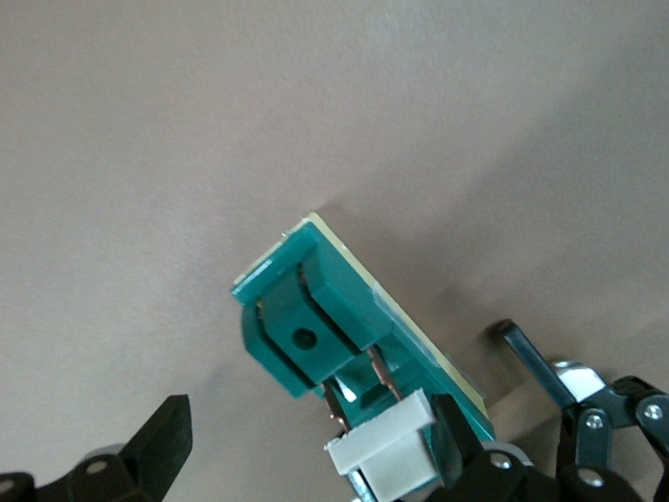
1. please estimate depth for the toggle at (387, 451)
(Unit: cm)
14.7
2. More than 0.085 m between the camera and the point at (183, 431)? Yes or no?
Yes
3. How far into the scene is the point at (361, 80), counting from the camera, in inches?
6.3
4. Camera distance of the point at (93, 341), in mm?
203
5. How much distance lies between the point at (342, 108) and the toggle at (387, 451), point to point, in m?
0.133
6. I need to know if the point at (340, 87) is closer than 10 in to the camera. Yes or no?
Yes
